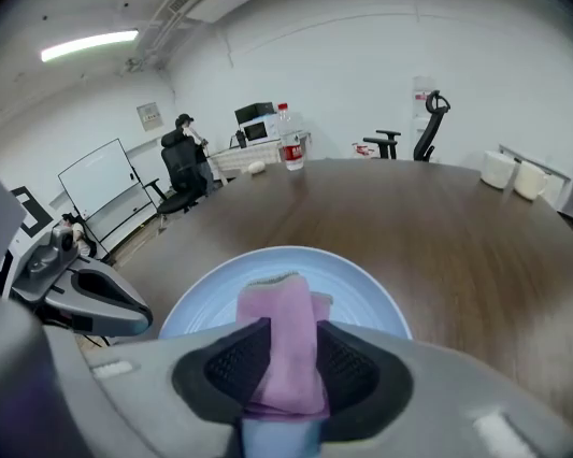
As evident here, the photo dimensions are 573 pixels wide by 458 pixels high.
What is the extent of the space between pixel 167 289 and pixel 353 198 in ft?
1.382

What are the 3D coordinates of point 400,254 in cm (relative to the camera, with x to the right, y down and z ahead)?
(16.4, 3.4, 20.3)

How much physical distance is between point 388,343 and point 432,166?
637 mm

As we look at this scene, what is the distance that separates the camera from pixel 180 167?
1682 mm

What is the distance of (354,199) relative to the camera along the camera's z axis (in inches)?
13.51

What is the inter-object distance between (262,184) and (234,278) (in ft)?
1.297

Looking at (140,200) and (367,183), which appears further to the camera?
(140,200)

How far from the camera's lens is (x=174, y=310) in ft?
0.573

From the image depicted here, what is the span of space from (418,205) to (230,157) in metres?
2.029

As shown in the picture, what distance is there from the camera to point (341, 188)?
397mm

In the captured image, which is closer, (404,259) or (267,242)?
(404,259)

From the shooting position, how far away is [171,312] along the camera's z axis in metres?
0.172

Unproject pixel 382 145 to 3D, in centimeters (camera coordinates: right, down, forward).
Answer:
(71.2, -63.7, 105.4)

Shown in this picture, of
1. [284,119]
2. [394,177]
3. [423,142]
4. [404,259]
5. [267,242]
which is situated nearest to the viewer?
[404,259]

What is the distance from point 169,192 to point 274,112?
262.6 cm

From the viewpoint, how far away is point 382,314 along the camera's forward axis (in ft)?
0.432

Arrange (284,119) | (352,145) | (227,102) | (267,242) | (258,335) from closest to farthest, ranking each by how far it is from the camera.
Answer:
(258,335) → (267,242) → (284,119) → (352,145) → (227,102)

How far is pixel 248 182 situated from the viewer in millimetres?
601

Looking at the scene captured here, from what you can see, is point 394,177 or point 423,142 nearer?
point 394,177

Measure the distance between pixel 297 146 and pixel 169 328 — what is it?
23.92 inches

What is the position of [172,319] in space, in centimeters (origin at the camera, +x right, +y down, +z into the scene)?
(-14.9, 11.6, 16.7)

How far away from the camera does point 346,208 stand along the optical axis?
1.058ft

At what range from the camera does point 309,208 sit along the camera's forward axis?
354mm
